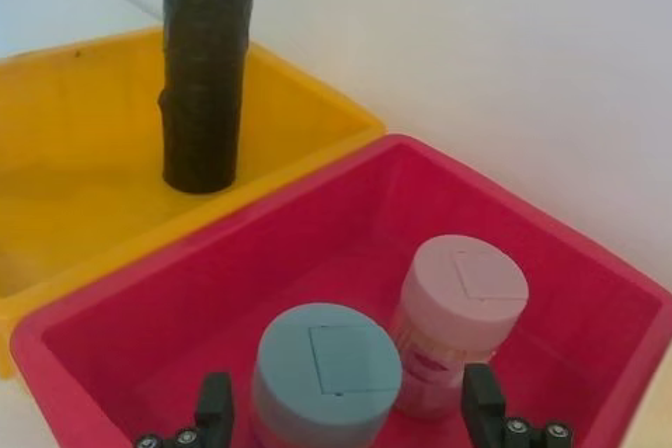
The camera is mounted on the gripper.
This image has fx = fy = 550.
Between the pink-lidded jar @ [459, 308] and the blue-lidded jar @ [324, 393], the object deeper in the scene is the pink-lidded jar.
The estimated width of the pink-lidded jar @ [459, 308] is 4 cm.
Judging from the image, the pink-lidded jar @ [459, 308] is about 8 cm long.
